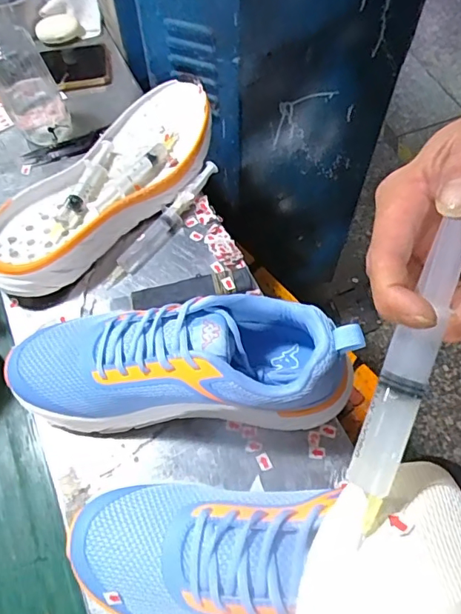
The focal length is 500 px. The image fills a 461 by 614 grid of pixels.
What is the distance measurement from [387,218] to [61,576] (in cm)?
37.7

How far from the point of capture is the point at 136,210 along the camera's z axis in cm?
51.8

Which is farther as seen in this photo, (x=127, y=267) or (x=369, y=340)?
(x=369, y=340)

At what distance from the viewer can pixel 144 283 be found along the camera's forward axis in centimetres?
50.4

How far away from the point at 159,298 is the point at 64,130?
27.8 cm

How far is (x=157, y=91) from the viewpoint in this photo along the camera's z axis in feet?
1.892

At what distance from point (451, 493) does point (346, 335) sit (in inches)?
4.82

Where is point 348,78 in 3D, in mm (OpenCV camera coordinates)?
(168, -324, 699)

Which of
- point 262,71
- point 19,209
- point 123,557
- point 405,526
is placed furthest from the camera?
point 262,71

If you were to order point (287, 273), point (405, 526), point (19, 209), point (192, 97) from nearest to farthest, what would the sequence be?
point (405, 526)
point (19, 209)
point (192, 97)
point (287, 273)

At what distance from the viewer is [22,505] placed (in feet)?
1.450

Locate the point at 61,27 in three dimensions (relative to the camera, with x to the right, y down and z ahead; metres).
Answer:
(-0.252, -0.418, 0.721)

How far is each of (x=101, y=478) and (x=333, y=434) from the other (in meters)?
0.200

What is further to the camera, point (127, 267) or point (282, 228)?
point (282, 228)

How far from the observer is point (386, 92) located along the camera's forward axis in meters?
0.759

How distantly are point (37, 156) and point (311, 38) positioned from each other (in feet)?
1.224

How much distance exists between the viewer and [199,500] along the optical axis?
34.6 cm

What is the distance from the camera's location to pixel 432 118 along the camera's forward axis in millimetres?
1591

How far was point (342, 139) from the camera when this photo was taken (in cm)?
81.1

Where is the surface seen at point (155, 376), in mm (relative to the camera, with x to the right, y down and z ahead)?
(-55, 51, 366)

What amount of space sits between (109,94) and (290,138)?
276 mm

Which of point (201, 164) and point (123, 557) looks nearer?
point (123, 557)

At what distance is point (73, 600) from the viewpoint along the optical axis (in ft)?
1.310
